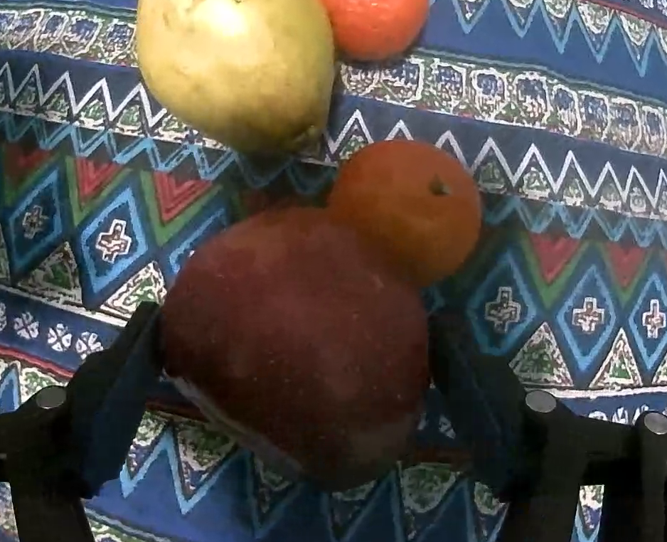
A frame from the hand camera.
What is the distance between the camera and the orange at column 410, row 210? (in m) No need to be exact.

roughly 0.12 m

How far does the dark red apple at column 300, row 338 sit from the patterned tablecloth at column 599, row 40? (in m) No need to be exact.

roughly 0.20 m

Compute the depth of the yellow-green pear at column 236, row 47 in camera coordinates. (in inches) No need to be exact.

roughly 4 in

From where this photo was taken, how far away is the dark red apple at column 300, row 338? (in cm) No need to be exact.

roughly 8 cm

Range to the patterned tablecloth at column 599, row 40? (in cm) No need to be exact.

roughly 16 cm

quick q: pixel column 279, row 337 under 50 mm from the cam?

no

